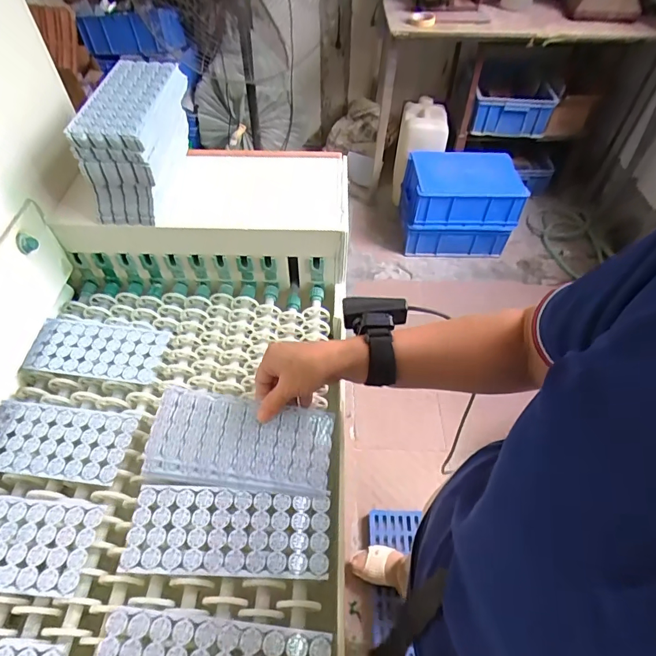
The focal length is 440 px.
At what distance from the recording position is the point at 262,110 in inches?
83.91

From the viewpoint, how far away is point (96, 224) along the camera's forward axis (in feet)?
1.952

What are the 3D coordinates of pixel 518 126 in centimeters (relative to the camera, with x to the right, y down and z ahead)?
(77.2, -81.7, 176.7)

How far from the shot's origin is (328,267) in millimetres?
656

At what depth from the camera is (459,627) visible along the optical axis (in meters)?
0.297

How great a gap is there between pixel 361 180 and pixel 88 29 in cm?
153.2

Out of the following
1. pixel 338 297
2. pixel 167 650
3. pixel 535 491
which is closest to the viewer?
pixel 535 491

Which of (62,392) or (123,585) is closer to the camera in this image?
(123,585)

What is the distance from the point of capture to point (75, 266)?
65.8cm

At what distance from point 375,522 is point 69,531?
1038 millimetres

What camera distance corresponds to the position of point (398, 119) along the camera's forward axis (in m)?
2.057

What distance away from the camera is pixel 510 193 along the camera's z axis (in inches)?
66.89

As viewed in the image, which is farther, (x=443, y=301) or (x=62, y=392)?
(x=443, y=301)

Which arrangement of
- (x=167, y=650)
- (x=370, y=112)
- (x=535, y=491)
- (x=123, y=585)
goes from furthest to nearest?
(x=370, y=112), (x=123, y=585), (x=167, y=650), (x=535, y=491)

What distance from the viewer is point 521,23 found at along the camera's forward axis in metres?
1.188

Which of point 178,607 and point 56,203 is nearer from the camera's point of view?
point 178,607

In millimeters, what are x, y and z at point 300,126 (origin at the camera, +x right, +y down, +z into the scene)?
(-147, -1079, 2340)

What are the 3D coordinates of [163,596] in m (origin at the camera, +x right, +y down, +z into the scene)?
(-0.156, 0.255, 0.416)

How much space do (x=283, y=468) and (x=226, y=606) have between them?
0.133 meters

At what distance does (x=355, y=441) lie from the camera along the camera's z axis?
1467mm

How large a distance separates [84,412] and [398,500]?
1097mm

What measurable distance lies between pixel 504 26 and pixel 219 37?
1368mm

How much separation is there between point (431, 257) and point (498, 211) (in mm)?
345
